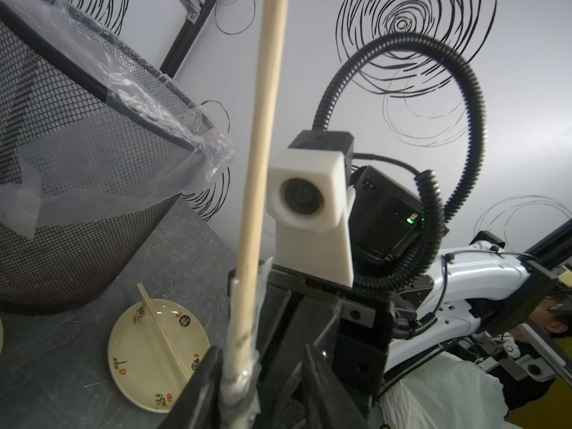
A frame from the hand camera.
> Which has the larger depth value, point (x=180, y=110) or point (x=58, y=348)?
point (x=180, y=110)
> Which has the larger depth value, point (x=398, y=146) or point (x=290, y=343)?
point (x=398, y=146)
> Which has the larger depth value, point (x=46, y=393) or point (x=411, y=377)?
point (x=411, y=377)
> What is the distance between point (x=46, y=393) and point (x=180, y=110), measured point to point?
0.356 m
> What is the depth value of point (x=415, y=399)?
0.630 m
> How far do you reckon point (x=290, y=343) is from point (x=415, y=399)?
0.712 m
> How far off is point (x=58, y=348) from point (x=411, y=377)?
0.766 m
